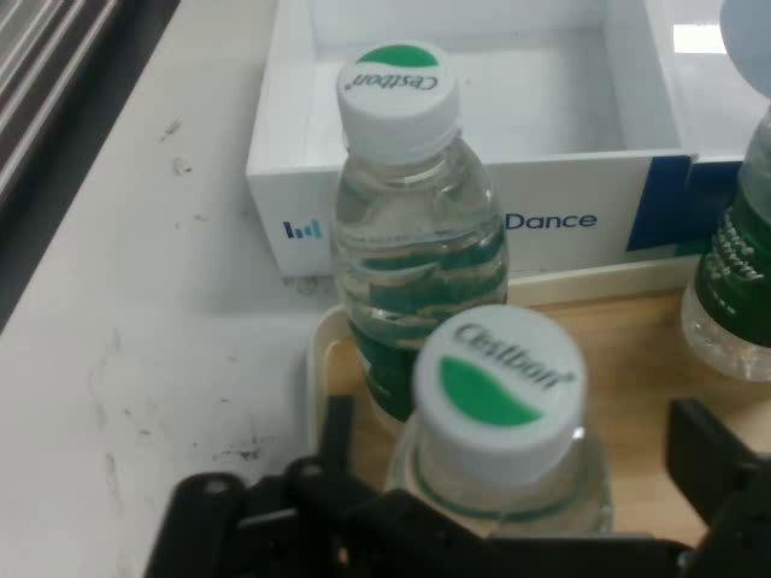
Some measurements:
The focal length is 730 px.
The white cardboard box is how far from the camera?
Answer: About 0.43 m
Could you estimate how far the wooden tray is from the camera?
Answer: About 0.36 m
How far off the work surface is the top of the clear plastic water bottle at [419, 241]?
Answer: About 0.19 m
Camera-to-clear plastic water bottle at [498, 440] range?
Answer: About 0.15 m
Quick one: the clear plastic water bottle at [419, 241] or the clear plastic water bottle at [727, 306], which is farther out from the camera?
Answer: The clear plastic water bottle at [727, 306]
